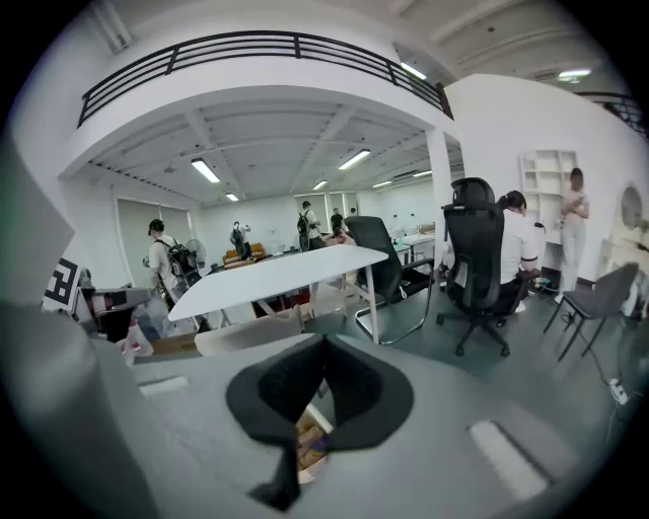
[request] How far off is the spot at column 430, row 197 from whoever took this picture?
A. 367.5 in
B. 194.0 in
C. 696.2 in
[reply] B
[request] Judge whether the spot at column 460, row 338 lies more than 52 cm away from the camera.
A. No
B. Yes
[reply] B
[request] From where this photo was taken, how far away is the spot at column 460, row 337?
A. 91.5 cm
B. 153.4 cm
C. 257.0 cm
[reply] A
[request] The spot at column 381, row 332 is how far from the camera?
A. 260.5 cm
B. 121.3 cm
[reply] B
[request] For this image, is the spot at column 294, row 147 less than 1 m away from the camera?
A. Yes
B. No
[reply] B
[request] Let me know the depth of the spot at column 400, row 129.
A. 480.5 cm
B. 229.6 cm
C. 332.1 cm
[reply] B
